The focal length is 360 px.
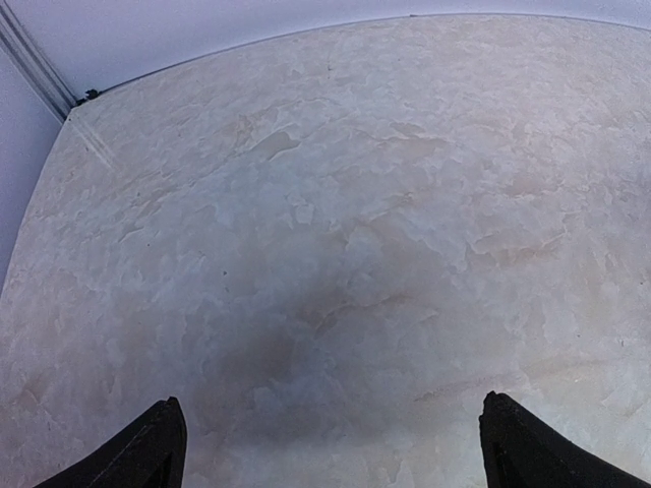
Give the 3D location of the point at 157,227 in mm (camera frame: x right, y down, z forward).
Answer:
(-142, -14, 279)

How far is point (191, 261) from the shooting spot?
0.26m

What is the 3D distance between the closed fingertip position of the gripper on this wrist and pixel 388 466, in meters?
0.11

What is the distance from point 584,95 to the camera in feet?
0.92

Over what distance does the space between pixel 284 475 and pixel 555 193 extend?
0.886 ft

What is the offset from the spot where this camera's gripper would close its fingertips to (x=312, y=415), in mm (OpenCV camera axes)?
(-9, 49, 100)

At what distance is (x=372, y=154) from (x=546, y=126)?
0.533 ft

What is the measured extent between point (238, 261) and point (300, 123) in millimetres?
138

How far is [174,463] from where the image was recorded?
84 millimetres

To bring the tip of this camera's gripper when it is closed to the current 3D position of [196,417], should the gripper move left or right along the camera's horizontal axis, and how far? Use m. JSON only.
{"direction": "left", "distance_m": 0.084}

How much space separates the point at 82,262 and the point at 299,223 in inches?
8.15

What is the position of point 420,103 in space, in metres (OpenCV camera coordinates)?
(0.084, -0.126, 0.297)

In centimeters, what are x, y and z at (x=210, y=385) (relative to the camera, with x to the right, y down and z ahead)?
(-7.5, 9.1, 21.1)

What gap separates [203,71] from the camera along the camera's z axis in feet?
1.25

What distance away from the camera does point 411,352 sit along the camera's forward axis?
20.3cm

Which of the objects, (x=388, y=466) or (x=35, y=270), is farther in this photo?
(x=35, y=270)

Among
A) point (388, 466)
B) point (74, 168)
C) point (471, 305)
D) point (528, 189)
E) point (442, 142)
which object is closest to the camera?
point (388, 466)

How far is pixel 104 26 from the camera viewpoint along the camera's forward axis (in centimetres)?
36.4

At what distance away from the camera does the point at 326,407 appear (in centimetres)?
19.5

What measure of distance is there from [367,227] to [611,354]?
0.19m

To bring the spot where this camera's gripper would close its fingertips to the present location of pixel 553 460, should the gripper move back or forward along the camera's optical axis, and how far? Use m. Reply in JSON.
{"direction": "back", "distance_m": 0.039}

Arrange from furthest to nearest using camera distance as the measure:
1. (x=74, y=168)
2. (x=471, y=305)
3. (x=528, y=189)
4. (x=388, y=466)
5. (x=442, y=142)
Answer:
(x=74, y=168), (x=442, y=142), (x=528, y=189), (x=471, y=305), (x=388, y=466)

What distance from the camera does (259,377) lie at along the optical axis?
209 mm

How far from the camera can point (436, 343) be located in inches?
7.97

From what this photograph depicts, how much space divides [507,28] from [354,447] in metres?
0.46

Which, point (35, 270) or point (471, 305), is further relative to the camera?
point (35, 270)

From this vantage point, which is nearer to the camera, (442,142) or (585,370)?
(585,370)
